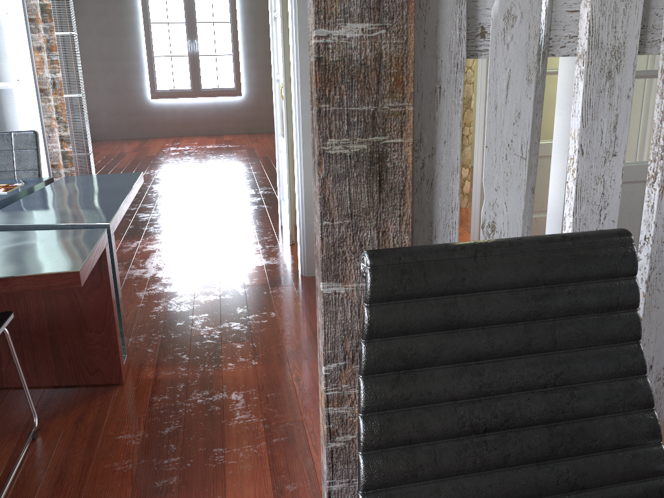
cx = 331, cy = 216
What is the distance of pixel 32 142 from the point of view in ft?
11.1

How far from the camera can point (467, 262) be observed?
81cm

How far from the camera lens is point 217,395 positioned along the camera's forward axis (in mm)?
2287

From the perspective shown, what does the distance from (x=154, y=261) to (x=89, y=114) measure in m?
7.20

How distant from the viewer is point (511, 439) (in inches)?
32.7

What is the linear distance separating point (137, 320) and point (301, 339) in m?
0.90

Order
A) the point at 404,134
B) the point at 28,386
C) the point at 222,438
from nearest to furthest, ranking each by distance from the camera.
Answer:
the point at 404,134 < the point at 222,438 < the point at 28,386

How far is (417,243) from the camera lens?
3.77ft

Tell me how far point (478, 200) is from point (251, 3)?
7.69 meters

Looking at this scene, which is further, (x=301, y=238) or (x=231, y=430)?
(x=301, y=238)

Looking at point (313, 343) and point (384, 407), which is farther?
point (313, 343)

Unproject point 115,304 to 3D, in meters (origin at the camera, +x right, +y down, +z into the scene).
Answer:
(-0.88, 0.36, 2.33)

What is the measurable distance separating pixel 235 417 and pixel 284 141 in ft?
7.29

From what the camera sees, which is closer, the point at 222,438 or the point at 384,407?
the point at 384,407

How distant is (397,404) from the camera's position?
0.81 metres

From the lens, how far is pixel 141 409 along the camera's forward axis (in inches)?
86.9

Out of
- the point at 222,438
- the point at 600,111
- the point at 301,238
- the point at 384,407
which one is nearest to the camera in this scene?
the point at 384,407

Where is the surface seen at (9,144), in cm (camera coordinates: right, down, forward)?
(-189, -42, 336)

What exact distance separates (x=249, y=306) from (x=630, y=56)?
2373 millimetres

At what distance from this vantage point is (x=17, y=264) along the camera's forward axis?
1867 millimetres

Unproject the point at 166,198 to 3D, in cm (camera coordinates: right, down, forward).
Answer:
(-163, -19, 567)

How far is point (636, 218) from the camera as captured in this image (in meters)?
3.05

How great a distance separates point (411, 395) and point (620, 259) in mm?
371
